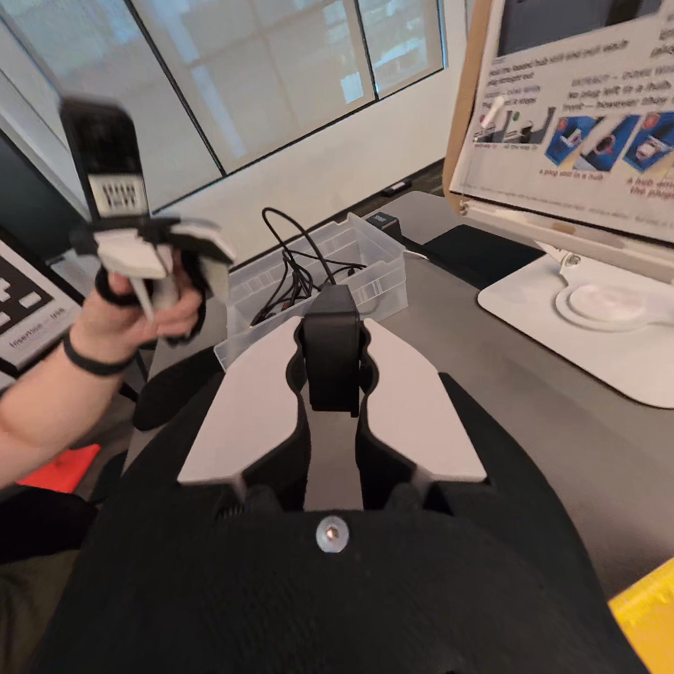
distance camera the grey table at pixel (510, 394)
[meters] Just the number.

0.29

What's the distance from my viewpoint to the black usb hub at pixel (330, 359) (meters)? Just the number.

0.11

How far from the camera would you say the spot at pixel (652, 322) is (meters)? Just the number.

0.28

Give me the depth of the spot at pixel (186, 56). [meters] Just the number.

2.04

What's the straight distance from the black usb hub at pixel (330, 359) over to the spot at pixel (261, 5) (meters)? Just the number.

3.12

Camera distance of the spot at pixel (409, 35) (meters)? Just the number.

2.42

